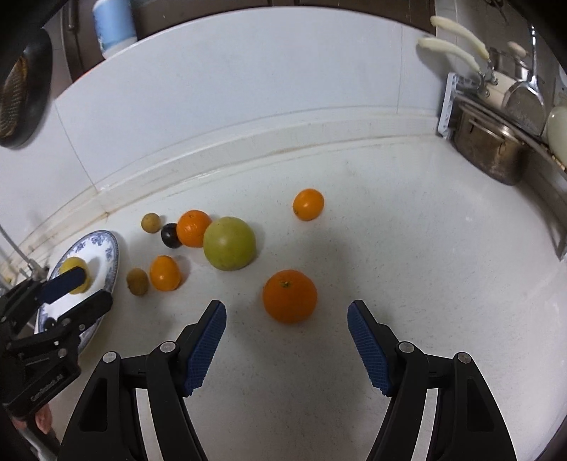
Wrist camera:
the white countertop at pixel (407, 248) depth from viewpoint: 8 inches
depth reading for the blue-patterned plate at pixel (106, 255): 9 inches
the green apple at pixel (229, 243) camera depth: 7 inches
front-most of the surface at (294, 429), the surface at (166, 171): the surface at (294, 429)
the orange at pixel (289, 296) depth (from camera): 6 inches
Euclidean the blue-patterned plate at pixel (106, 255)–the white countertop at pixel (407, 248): 14 inches
